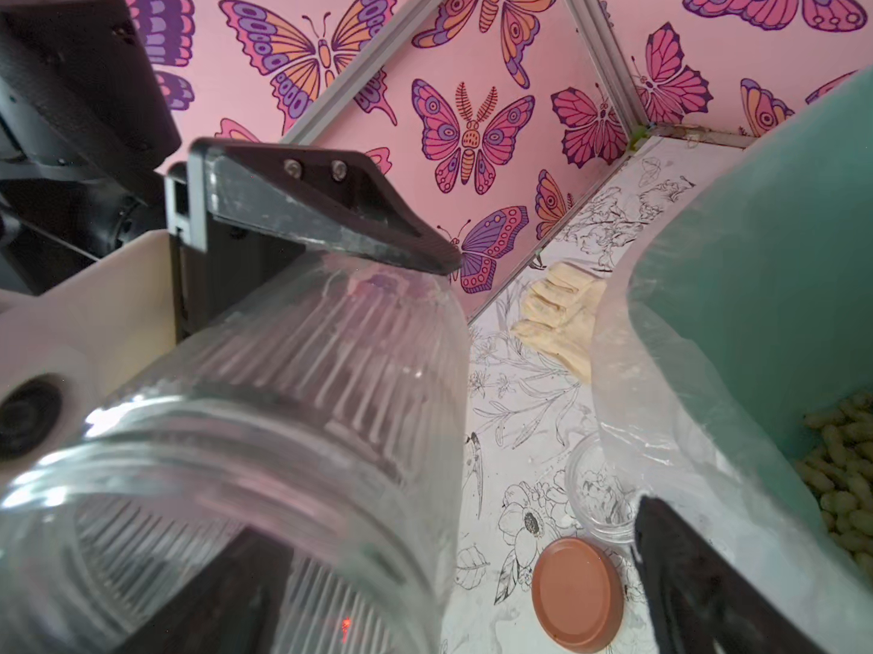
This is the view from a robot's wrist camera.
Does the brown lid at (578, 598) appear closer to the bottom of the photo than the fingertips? Yes.
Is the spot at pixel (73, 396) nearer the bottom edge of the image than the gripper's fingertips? No.
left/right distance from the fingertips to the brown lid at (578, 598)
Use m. 0.103 m to the right.
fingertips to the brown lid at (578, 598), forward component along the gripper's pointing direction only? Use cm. Around 15.2 cm.
